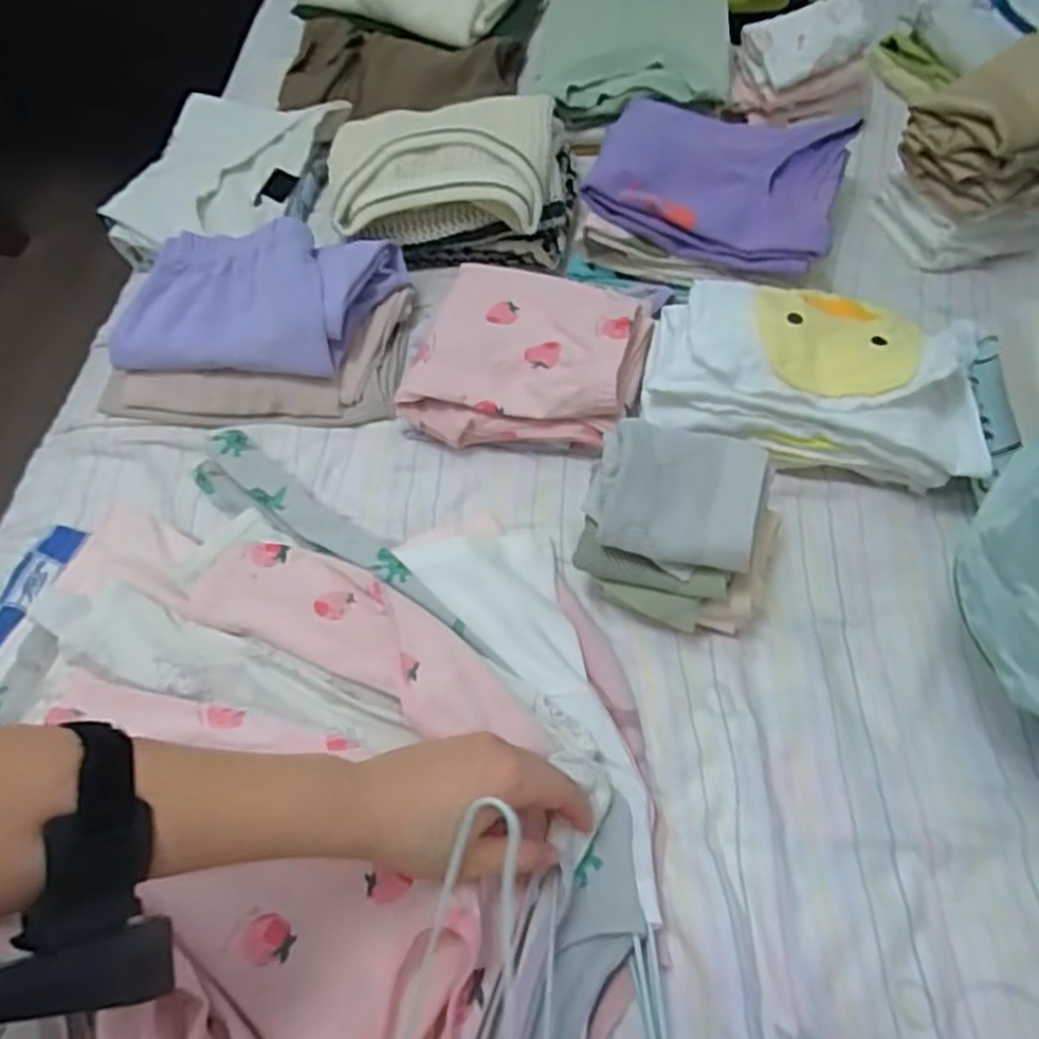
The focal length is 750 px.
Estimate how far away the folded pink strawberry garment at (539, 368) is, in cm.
61.0
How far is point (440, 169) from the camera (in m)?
0.637
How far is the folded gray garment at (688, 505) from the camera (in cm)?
47.6
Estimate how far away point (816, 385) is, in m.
0.521
